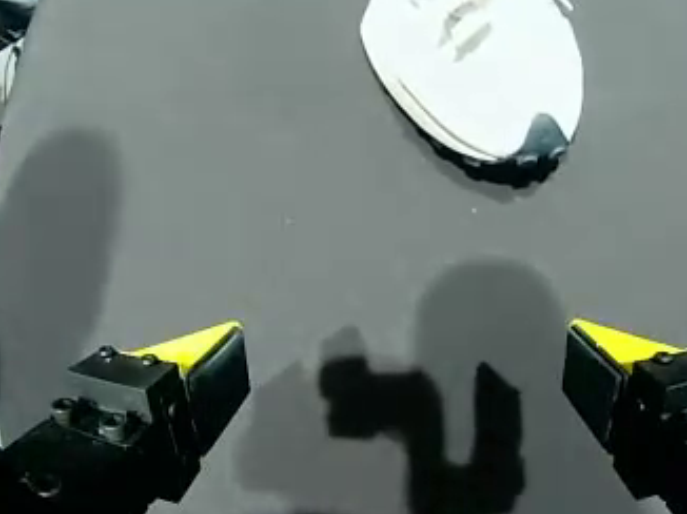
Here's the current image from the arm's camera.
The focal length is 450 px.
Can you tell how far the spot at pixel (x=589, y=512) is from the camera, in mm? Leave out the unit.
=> 177
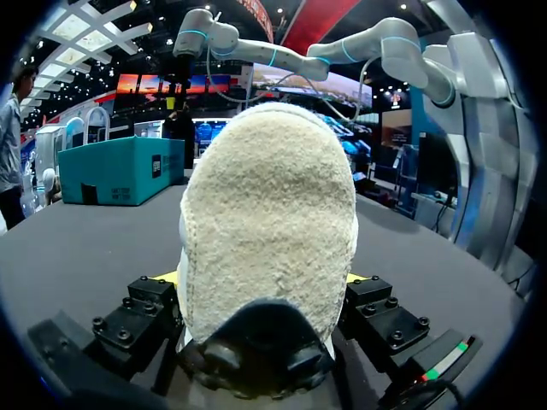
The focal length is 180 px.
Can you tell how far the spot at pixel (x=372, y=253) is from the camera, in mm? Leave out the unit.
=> 203
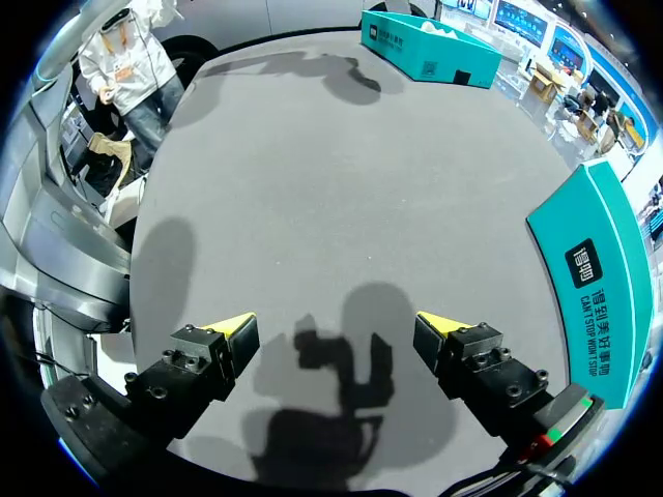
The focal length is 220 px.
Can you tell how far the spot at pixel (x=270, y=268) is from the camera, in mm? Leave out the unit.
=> 229
